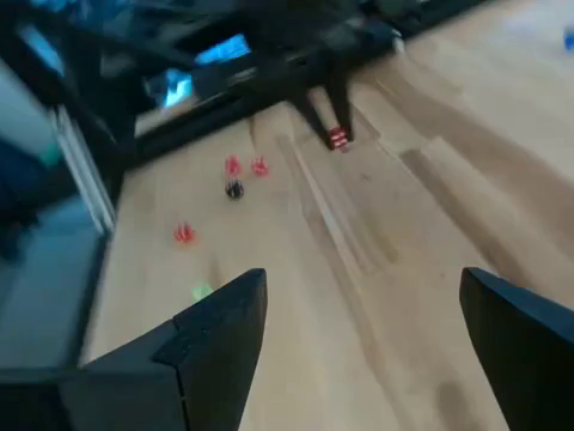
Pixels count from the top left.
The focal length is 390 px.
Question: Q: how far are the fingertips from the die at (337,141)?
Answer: The die at (337,141) is 229 millimetres away.

